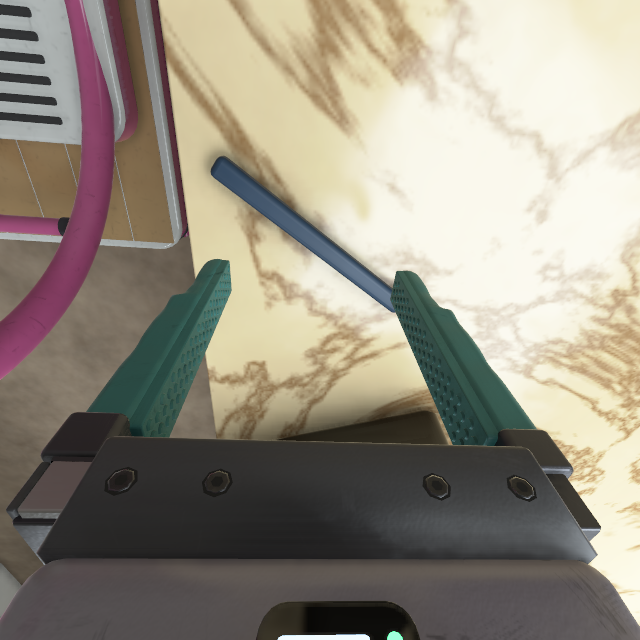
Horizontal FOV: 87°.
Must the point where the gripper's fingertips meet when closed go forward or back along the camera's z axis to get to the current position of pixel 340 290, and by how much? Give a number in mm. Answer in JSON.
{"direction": "forward", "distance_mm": 87}

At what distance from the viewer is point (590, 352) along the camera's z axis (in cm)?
29.2

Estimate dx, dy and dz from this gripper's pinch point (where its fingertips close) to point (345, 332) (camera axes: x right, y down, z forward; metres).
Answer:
(0.024, 0.030, 0.107)

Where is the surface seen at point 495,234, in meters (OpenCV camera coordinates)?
(0.123, -0.060, 0.233)

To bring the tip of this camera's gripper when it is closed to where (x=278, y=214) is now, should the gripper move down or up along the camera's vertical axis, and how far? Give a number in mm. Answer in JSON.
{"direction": "up", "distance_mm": 47}

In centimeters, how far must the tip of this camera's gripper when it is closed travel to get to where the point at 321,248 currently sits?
6.3

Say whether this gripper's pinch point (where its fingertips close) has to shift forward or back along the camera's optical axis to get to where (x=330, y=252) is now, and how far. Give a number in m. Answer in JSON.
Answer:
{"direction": "forward", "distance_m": 0.058}

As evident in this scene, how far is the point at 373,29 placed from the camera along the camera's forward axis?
17.3 cm

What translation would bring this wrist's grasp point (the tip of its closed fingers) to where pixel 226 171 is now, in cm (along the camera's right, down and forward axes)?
(-5.2, -6.8, 3.0)

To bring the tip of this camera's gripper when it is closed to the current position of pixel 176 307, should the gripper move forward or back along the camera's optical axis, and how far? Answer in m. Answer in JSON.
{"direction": "back", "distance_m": 0.048}

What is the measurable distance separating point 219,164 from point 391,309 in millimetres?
150

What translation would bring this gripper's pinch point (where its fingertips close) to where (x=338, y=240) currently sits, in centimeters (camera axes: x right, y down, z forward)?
(1.6, -3.6, 6.6)

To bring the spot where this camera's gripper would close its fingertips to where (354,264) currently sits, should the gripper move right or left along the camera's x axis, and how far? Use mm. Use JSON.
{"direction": "right", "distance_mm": 27}

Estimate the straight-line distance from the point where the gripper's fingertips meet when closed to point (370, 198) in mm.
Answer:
87

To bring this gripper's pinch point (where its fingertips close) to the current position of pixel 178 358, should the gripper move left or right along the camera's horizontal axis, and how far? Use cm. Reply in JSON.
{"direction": "left", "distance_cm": 3.8}

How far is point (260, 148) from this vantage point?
201 millimetres

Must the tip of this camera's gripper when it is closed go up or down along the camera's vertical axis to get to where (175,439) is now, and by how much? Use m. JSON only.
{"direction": "down", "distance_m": 0.042}

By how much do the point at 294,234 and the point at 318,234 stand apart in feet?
0.052

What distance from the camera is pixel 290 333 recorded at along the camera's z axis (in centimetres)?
27.4
